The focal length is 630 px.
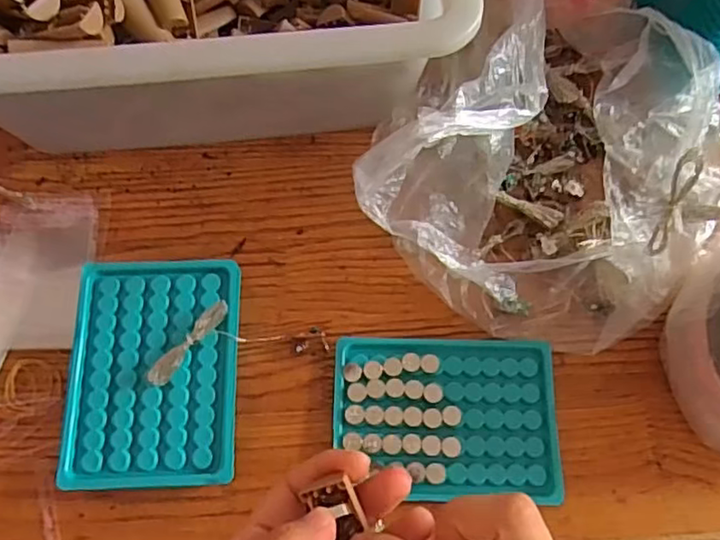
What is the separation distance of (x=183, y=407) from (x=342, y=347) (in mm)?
99

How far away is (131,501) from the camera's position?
1.199 ft

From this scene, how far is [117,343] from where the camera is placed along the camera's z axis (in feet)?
1.241

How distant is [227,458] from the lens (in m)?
0.361

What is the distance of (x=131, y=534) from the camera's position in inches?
14.25

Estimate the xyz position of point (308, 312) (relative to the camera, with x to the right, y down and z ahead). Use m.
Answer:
(-0.033, 0.027, 0.403)

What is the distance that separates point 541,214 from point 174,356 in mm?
241

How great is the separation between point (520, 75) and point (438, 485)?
0.795 ft

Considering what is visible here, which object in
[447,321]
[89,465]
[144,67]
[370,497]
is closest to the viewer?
[370,497]

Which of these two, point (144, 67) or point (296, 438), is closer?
point (144, 67)

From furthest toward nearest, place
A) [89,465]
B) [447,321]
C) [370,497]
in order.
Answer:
[447,321]
[89,465]
[370,497]

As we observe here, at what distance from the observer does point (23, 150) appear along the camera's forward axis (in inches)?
17.17

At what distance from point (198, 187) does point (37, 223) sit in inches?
4.21

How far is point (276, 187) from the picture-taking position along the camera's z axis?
16.92 inches

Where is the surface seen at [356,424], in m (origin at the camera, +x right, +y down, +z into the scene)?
(-0.002, 0.090, 0.371)

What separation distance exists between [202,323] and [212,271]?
3.6 centimetres

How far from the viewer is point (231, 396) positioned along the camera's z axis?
1.227ft

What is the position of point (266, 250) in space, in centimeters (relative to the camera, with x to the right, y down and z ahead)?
(-6.2, -1.3, 41.6)

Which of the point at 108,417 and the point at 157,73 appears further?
the point at 108,417

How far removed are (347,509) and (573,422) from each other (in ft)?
0.644

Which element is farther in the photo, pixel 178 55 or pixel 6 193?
pixel 6 193

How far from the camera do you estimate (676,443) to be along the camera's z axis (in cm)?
37.7

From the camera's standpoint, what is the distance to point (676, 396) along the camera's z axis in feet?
1.224
